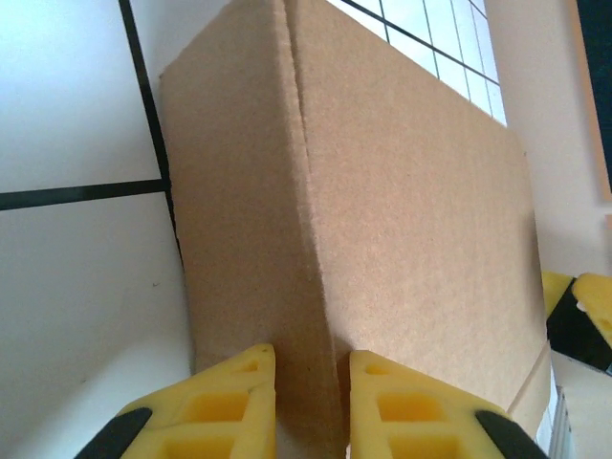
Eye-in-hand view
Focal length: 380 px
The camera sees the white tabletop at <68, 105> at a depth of 10.0 cm.
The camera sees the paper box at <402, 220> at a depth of 12.2 cm.
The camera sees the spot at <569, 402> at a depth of 64.3 cm.
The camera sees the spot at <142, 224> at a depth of 11.1 cm.
